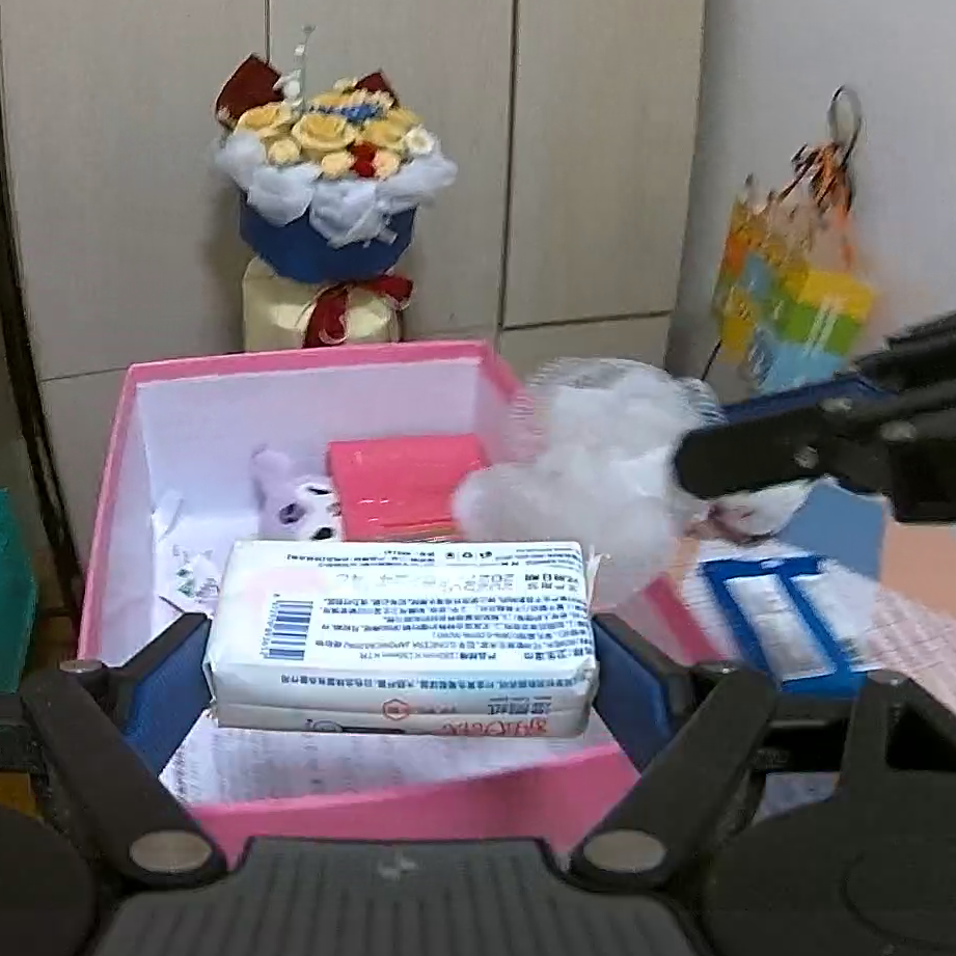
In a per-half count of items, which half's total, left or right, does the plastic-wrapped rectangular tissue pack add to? Left.
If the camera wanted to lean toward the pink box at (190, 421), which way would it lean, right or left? Left.
